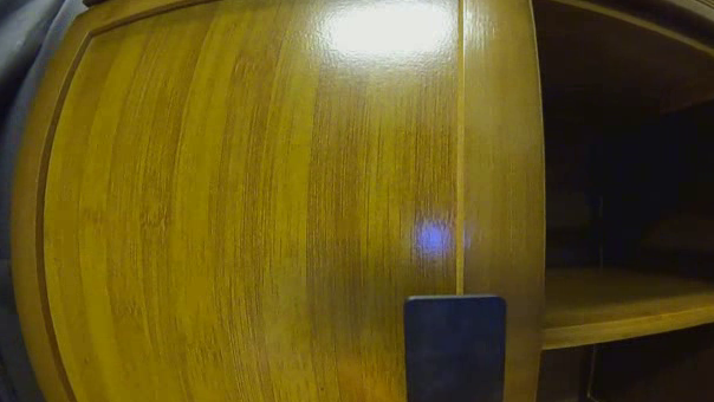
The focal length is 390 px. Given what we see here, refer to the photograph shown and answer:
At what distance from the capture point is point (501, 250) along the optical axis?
121mm

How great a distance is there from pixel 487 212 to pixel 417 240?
1.09 inches

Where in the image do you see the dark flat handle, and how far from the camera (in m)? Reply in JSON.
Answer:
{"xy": [454, 354], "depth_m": 0.090}

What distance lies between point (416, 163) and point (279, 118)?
0.181 ft

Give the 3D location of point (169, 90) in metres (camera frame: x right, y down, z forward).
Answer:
(-0.083, -0.055, 0.143)

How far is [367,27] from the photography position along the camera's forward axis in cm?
14.0

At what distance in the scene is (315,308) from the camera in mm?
134

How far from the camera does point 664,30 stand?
0.147m

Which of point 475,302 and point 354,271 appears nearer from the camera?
point 475,302

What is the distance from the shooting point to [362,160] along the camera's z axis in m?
0.136

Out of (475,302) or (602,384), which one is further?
(602,384)

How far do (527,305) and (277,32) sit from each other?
6.15 inches

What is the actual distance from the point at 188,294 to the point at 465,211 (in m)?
0.113

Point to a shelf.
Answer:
[653,300]

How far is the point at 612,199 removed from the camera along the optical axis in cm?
42.6

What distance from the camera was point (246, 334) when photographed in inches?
5.32

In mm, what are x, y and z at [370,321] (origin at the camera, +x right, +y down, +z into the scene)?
(4, 50, 133)

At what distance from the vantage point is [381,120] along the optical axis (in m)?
0.137
